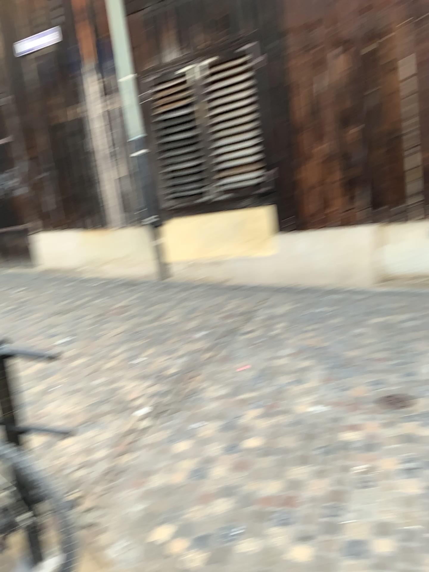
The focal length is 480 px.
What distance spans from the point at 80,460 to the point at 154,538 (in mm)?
800

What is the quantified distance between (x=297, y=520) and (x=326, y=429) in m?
0.76

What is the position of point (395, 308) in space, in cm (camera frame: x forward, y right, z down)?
(471, 178, 24)

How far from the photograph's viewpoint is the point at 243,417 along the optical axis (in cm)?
303

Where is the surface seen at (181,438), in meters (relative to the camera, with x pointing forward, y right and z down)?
(2.88, -0.21, 0.93)

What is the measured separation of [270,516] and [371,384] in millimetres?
1406

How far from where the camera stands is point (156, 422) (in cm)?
309

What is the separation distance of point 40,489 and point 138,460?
1070 millimetres

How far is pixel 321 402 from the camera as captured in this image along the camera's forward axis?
3.09 metres

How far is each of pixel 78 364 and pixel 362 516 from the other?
2.74 m

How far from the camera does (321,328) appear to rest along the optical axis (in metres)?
4.44

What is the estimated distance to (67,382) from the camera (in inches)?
147

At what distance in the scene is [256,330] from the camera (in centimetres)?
461

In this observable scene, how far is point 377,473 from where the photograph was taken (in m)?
2.32

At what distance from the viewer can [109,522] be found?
2240mm

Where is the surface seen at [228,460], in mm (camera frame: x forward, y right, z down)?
(2596, 68, 957)

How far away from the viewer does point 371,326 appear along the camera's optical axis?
4312 mm
